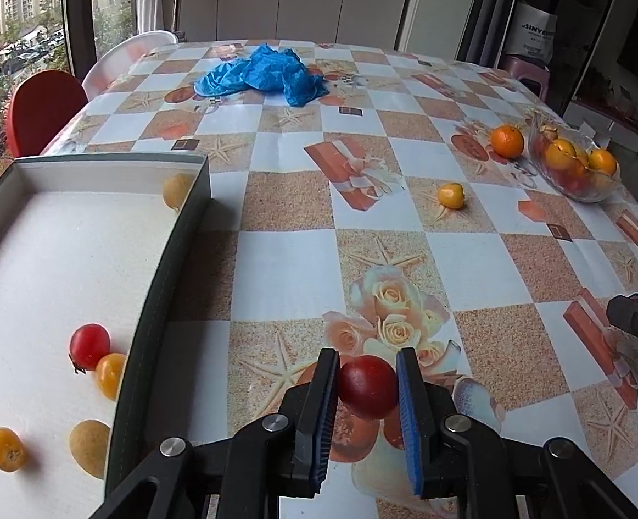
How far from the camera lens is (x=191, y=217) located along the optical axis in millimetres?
196

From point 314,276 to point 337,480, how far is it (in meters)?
0.11

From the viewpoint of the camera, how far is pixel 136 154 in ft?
0.69

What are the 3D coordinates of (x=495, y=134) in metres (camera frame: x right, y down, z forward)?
(0.186, -0.138, 0.313)

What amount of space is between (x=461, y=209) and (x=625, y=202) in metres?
0.28

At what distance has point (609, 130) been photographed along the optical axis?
5.889 feet

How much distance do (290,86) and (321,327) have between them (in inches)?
10.70

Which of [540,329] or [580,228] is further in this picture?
[580,228]

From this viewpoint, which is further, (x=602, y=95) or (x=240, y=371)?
(x=602, y=95)

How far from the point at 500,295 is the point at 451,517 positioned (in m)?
0.14

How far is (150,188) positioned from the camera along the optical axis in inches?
9.01

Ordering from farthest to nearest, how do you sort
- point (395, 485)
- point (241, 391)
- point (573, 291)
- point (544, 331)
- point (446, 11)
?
point (446, 11) > point (573, 291) > point (544, 331) > point (241, 391) > point (395, 485)

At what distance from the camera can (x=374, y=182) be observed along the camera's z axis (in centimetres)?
26.2

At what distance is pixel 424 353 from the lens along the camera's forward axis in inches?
6.63

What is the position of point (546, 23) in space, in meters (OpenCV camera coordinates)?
(1.066, -1.209, 1.094)

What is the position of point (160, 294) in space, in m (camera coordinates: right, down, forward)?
(-0.081, 0.017, 0.158)

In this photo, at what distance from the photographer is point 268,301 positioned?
0.18 m

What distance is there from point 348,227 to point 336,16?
1.52 m

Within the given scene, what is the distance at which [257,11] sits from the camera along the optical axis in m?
1.23

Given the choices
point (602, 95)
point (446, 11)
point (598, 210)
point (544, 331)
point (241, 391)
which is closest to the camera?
point (241, 391)

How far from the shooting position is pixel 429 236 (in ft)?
0.74

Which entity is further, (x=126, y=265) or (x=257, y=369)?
(x=126, y=265)
